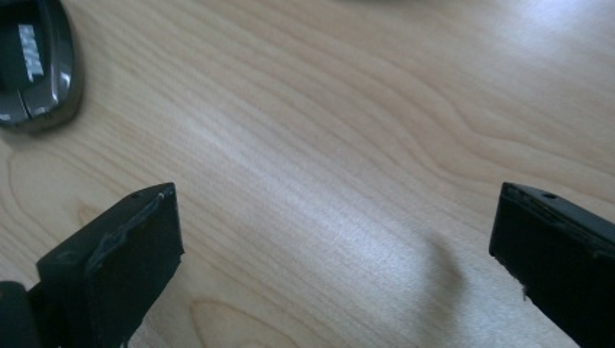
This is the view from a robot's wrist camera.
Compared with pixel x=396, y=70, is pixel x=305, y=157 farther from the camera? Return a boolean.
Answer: false
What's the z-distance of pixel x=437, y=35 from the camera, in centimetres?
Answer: 16.0
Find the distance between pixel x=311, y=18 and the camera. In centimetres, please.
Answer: 16.5
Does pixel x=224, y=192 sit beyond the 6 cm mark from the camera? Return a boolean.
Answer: true
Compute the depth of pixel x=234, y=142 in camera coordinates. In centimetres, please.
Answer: 13.0
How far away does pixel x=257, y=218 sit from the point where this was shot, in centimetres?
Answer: 11.6
